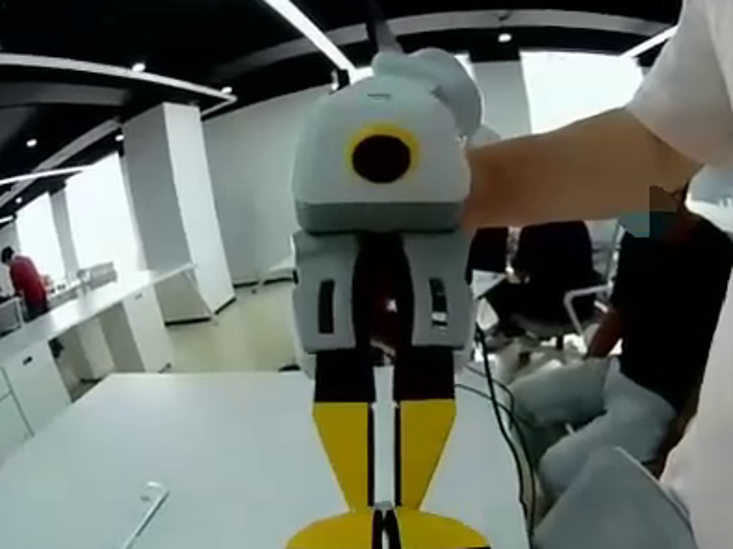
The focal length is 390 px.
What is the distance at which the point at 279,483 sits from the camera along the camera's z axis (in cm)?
55.2

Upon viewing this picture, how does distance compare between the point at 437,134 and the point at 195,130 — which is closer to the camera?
the point at 437,134

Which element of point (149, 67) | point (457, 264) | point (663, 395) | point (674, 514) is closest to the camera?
point (457, 264)

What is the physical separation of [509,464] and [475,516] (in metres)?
0.12

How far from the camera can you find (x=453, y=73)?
0.16m

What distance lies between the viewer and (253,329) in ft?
12.00

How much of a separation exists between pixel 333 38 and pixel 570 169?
404.9 centimetres

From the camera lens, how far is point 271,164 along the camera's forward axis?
4.83 m

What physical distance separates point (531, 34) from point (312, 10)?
262.7cm

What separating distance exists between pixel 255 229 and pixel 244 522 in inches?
191.12

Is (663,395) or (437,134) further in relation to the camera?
(663,395)

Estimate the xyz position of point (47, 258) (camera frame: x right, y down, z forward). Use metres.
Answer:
(-5.164, -0.460, 4.793)

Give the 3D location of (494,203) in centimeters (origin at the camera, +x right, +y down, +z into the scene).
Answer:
(8.8, -5.1, 26.1)

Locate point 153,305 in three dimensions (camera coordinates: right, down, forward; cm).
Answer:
(-185.2, 21.6, 303.6)

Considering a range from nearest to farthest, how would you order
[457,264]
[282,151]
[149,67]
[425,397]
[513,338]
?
[425,397] < [457,264] < [513,338] < [149,67] < [282,151]

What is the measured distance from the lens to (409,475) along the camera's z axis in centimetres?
12.0

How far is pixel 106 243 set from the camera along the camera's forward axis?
15.644ft

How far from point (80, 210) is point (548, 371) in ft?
20.71

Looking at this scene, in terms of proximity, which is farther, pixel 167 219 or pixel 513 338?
pixel 167 219

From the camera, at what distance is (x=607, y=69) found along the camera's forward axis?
149.25 inches

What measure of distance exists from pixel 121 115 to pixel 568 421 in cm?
522.8

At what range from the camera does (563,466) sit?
0.73m

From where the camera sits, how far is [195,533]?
17.63 inches
